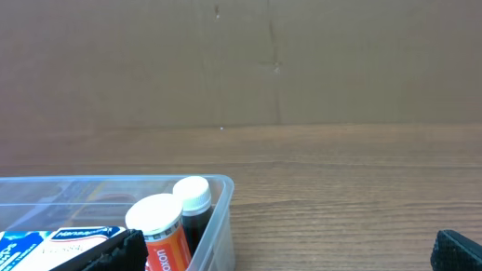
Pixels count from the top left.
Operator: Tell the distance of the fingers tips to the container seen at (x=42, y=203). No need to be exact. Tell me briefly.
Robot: Roughly 36 cm.
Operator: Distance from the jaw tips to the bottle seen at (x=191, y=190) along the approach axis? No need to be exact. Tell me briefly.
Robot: About 14 cm along the axis.
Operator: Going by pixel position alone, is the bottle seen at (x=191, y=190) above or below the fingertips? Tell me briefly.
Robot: The bottle seen at (x=191, y=190) appears above the fingertips in the picture.
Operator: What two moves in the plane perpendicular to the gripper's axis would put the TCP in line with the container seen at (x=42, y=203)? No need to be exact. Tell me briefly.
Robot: You'd move 27 cm to the left and 14 cm down.
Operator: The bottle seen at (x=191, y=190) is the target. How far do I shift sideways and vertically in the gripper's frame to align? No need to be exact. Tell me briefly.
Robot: Move 8 cm to the left and 7 cm down.
